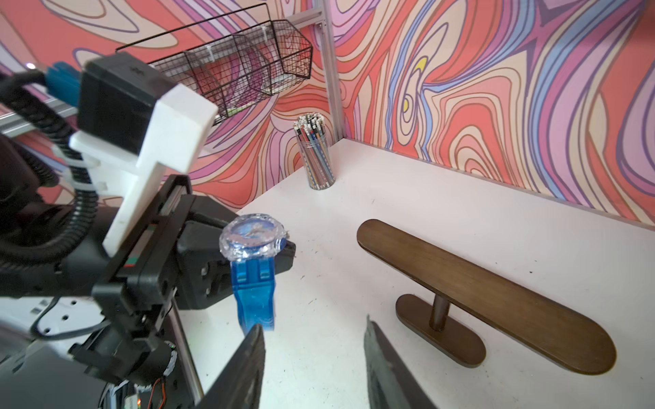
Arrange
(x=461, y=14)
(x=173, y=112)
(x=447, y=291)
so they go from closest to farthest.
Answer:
(x=173, y=112), (x=447, y=291), (x=461, y=14)

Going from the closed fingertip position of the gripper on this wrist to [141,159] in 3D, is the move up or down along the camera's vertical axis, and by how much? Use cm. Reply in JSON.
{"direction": "up", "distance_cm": 7.1}

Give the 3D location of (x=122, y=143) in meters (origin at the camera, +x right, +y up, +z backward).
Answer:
(-0.092, 0.027, -0.109)

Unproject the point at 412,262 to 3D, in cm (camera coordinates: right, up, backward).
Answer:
(12.0, -6.8, -28.5)

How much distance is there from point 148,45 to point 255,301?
61.5 centimetres

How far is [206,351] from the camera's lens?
1.367 ft

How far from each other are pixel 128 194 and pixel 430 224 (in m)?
0.530

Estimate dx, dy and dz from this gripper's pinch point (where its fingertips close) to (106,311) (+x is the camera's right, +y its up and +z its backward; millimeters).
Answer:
(-117, -5, -32)

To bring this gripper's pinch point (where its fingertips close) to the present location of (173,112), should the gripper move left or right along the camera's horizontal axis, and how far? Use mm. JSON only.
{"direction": "left", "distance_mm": 65}

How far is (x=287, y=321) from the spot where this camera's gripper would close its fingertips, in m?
0.366

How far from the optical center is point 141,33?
480 millimetres

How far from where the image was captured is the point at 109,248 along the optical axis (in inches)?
5.61

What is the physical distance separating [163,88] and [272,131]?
2.182ft

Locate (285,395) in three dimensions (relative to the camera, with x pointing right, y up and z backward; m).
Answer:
(-0.046, -0.268, -0.343)

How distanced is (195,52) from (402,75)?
1.735ft

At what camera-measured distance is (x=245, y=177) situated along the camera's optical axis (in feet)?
2.439

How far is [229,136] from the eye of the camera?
66.8cm

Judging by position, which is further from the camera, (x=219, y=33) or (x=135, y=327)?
(x=219, y=33)

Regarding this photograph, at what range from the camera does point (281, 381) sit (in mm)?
357

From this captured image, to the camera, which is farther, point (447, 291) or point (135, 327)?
point (447, 291)

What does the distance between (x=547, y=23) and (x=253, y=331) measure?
641 millimetres

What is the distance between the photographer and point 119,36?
462 millimetres

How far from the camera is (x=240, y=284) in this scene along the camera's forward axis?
12.2 centimetres

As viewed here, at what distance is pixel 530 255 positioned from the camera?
0.414 meters

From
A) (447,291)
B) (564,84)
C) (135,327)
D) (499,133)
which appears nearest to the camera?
(135,327)

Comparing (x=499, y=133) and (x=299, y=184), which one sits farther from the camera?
(x=299, y=184)

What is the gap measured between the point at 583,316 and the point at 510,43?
19.05 inches
